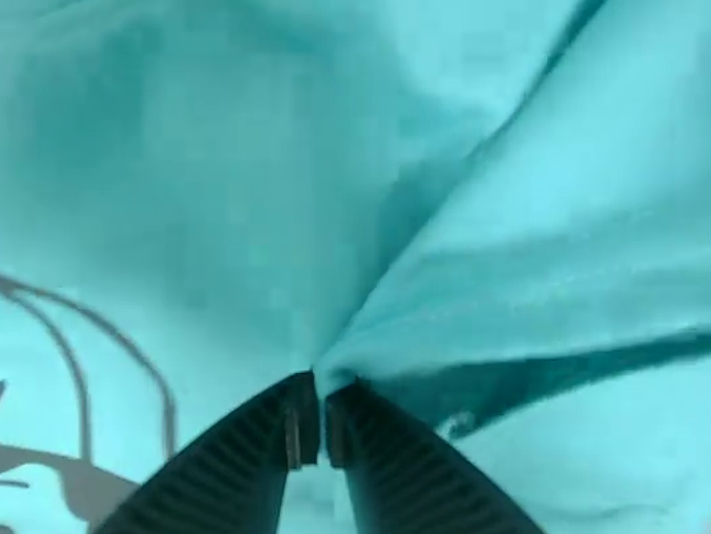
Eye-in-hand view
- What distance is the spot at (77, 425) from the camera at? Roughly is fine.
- 137 mm
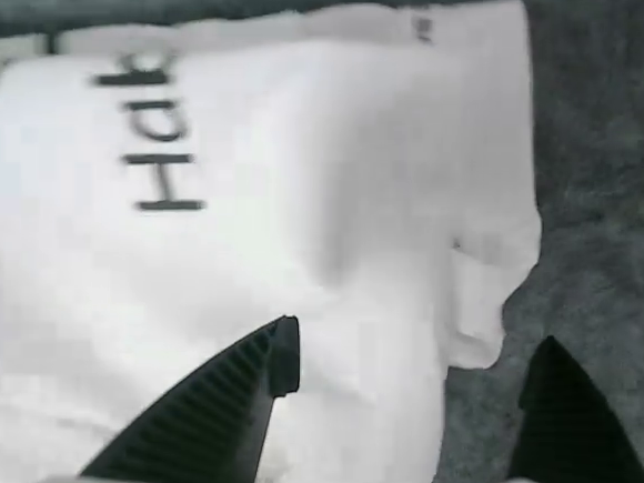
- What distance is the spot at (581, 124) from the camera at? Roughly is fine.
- 136 mm
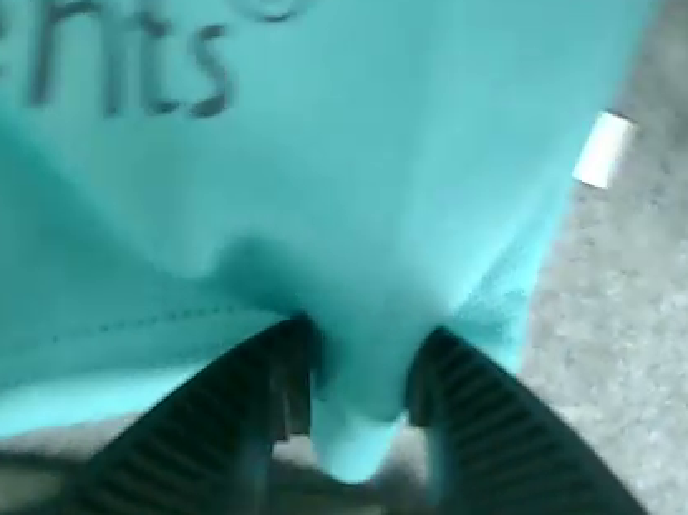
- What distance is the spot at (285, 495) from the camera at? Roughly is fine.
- 144 mm
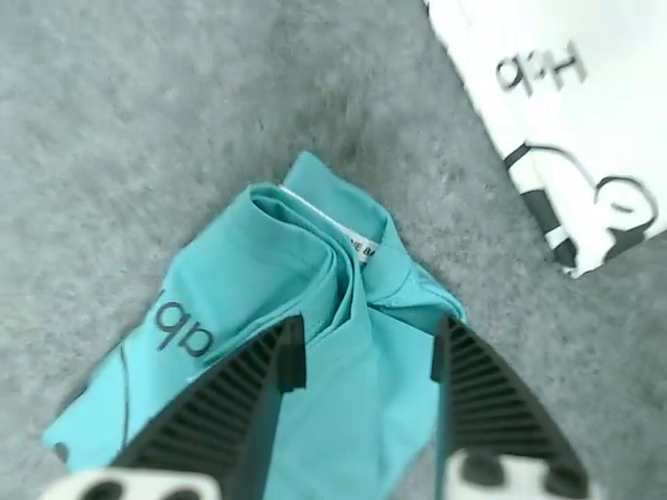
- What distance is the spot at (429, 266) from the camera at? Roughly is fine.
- 225 mm
